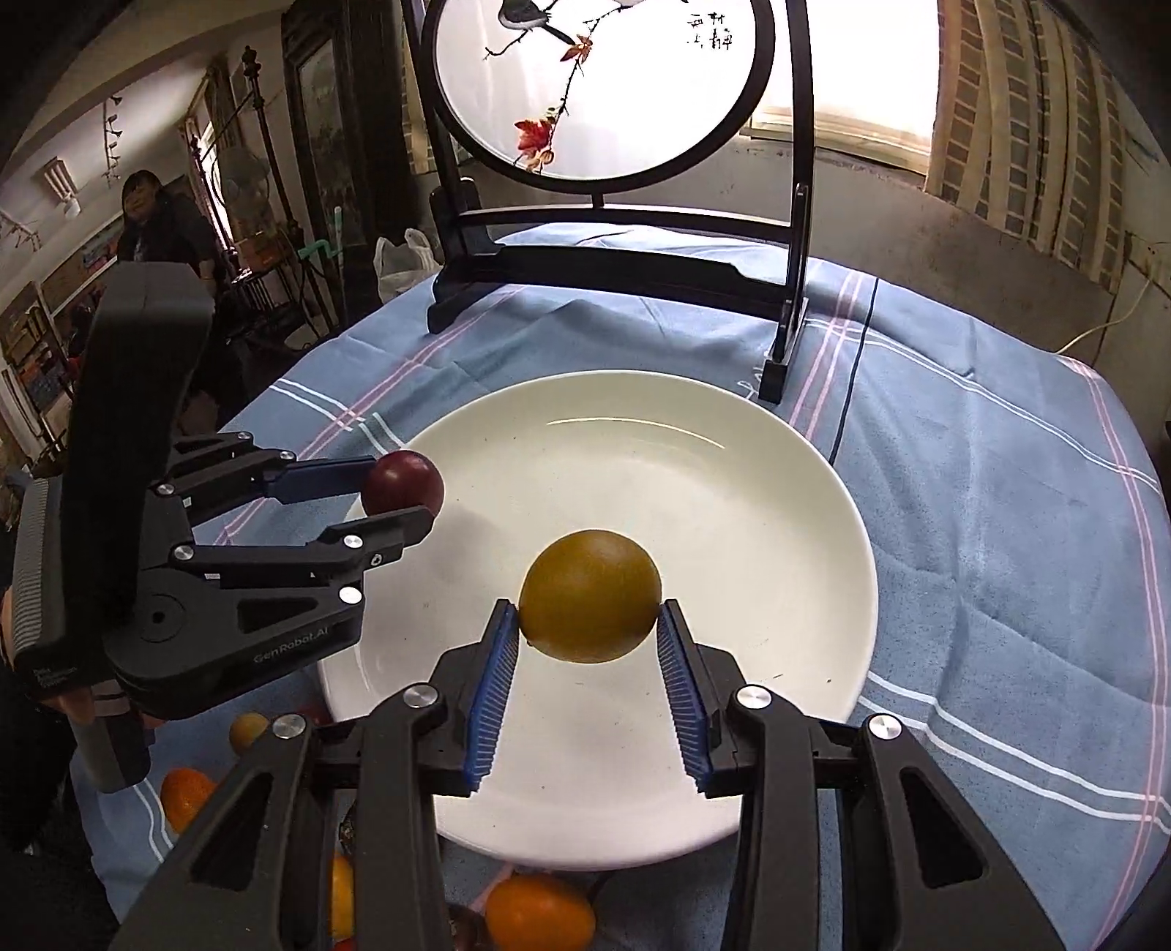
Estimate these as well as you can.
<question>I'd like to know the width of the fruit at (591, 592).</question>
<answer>Approx. 1.4 inches</answer>
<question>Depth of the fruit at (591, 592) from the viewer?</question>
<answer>Approx. 4.2 inches</answer>
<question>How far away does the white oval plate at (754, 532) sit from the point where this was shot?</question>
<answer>Approx. 8.4 inches</answer>
